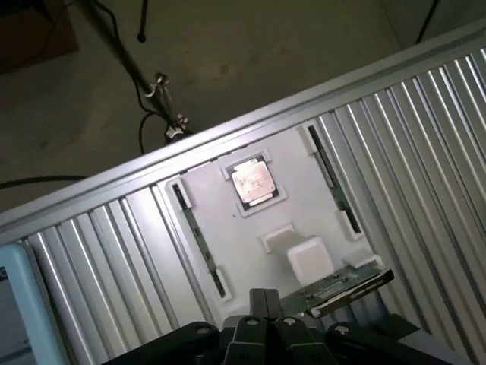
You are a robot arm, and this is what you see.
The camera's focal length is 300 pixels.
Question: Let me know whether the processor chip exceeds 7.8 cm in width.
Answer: no

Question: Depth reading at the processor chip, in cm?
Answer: approx. 34.5 cm

